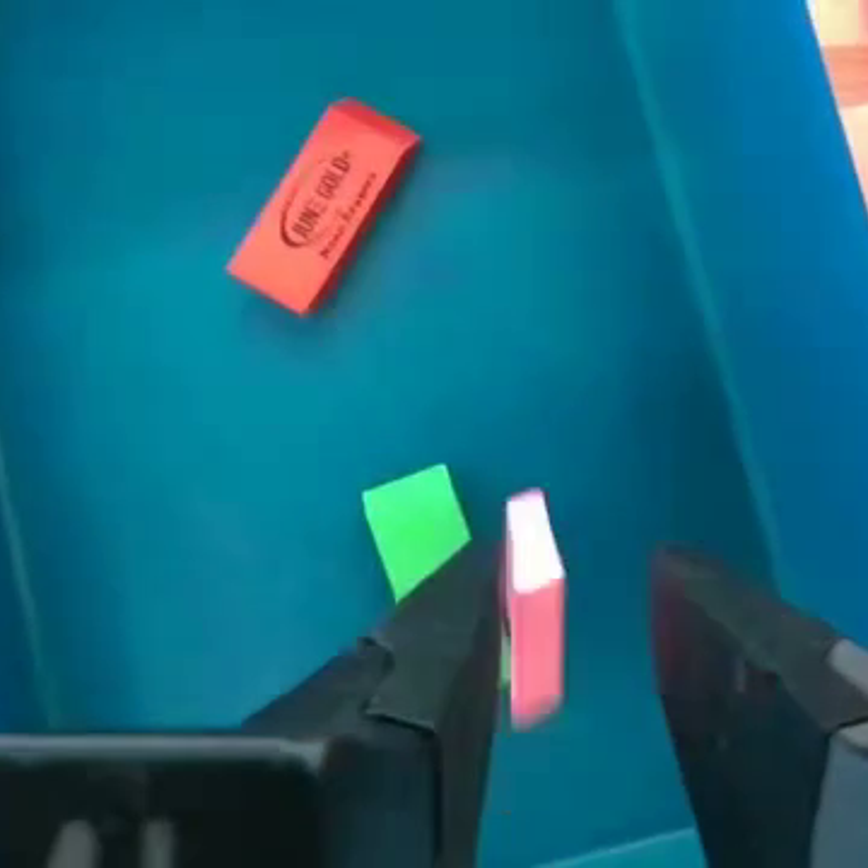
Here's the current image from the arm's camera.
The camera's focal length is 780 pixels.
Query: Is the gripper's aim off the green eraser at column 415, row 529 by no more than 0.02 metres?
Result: No.
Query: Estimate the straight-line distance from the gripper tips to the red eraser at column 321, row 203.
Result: 0.109 metres.
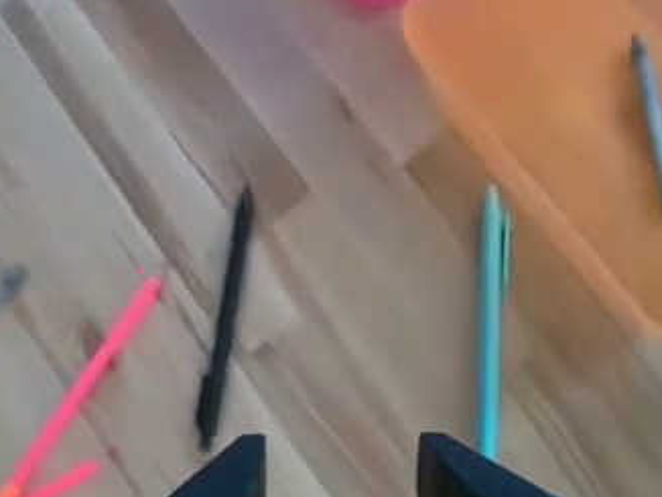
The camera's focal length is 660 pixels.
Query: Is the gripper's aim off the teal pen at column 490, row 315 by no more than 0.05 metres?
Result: No.
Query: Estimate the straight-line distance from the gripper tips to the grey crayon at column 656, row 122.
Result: 0.285 metres.
